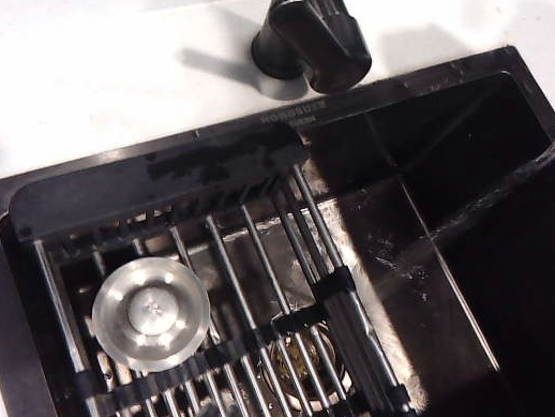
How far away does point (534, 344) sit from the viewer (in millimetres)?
536

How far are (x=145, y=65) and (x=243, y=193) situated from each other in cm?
12.3

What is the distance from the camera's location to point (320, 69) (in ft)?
1.006

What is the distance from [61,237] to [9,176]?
0.051 metres

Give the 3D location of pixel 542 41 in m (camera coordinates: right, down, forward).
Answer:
(0.265, -0.167, 0.501)

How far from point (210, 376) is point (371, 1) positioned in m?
0.362

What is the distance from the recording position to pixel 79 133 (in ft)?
1.123

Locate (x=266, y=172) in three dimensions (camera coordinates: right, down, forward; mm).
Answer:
(-8, -27, 367)

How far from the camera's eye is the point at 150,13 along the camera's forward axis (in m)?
0.392

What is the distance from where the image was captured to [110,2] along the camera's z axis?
0.368 m

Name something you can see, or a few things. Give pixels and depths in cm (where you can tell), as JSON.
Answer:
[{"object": "dark band", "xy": [158, 180]}, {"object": "round steel strainer lid", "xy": [151, 312], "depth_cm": 35.8}]

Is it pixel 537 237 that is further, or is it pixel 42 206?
pixel 537 237

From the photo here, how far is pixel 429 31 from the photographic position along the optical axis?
0.467 m

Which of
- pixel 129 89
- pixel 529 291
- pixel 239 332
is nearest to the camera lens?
pixel 129 89

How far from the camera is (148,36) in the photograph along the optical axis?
384 mm

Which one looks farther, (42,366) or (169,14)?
(169,14)

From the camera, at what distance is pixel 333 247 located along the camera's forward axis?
0.368 m

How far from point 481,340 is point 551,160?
0.807ft
